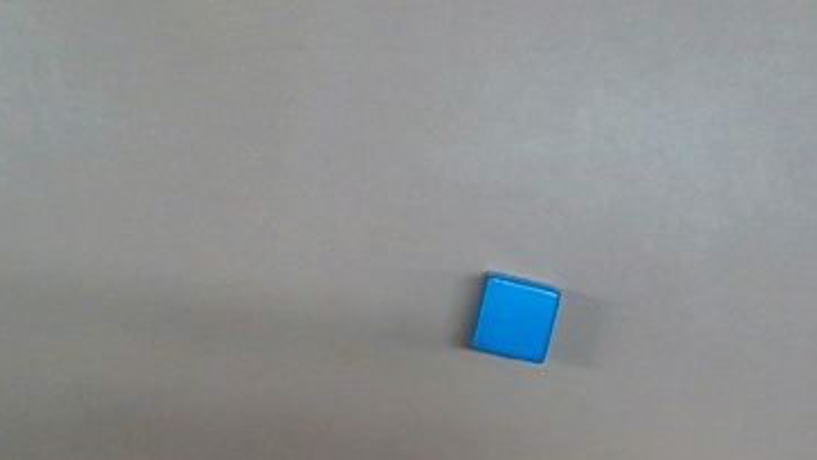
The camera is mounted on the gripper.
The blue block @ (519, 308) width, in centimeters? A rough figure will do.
I'd estimate 5 cm.
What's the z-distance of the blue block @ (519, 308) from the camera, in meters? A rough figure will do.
0.58 m from the camera.
